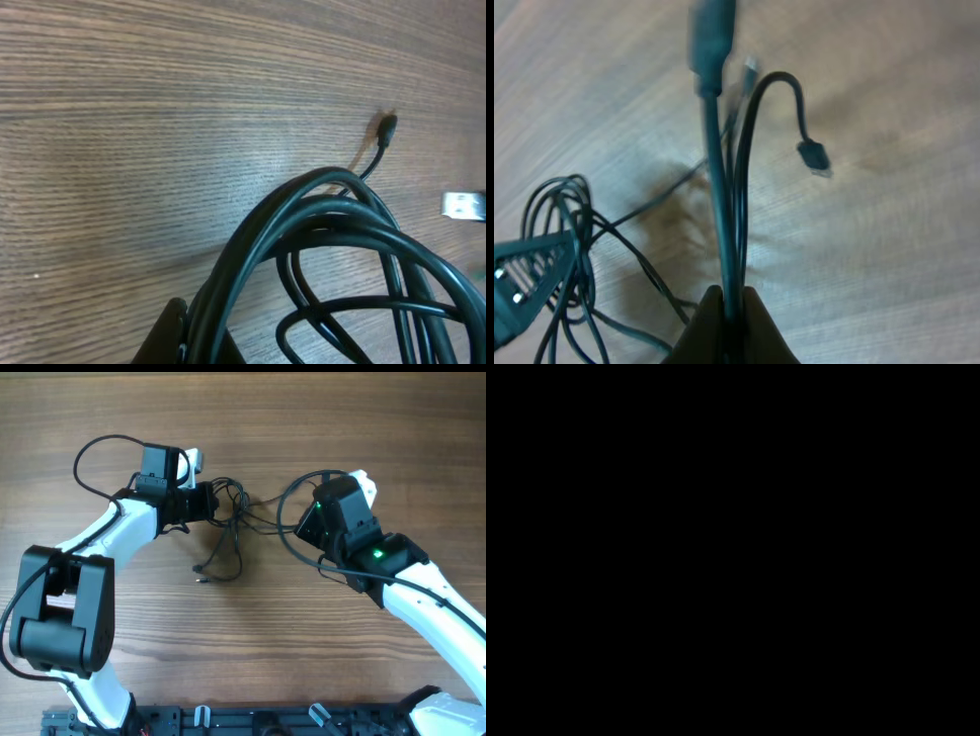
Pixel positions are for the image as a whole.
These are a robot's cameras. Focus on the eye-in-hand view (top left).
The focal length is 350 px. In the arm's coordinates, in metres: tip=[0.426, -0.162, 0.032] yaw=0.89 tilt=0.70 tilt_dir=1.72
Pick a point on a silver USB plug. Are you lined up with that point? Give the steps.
Silver USB plug: pixel (467, 206)
Spot straight below the gripper: (133, 284)
Error right in the picture: about 0.281 m
Error up in the picture: about 0.033 m
Picture right, in the arm's axes = (cos(yaw), sin(yaw)) = (cos(0.89), sin(0.89)) = (0.629, 0.777)
Picture up, in the arm's axes = (-sin(yaw), cos(yaw)) = (-0.777, 0.629)
Move = error right * picture right + error up * picture up = 0.281 * (0.629, 0.777) + 0.033 * (-0.777, 0.629) = (0.151, 0.239) m
New position = tip + move = (0.426, -0.162) + (0.151, 0.239) = (0.577, 0.077) m
Distance to move = sqrt(0.151^2 + 0.239^2) = 0.283 m
Lined up (within 0.02 m)? 0.283 >= 0.02, so no
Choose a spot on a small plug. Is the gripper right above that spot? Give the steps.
Small plug: pixel (387, 127)
Spot straight below the gripper: (133, 284)
Error right in the picture: about 0.165 m
Error up in the picture: about 0.082 m
Picture right, in the arm's axes = (cos(yaw), sin(yaw)) = (cos(0.89), sin(0.89)) = (0.629, 0.777)
Picture up, in the arm's axes = (-sin(yaw), cos(yaw)) = (-0.777, 0.629)
Move = error right * picture right + error up * picture up = 0.165 * (0.629, 0.777) + 0.082 * (-0.777, 0.629) = (0.040, 0.180) m
New position = tip + move = (0.426, -0.162) + (0.040, 0.180) = (0.466, 0.018) m
Distance to move = sqrt(0.040^2 + 0.180^2) = 0.184 m
Lined up (within 0.02 m)? 0.184 >= 0.02, so no
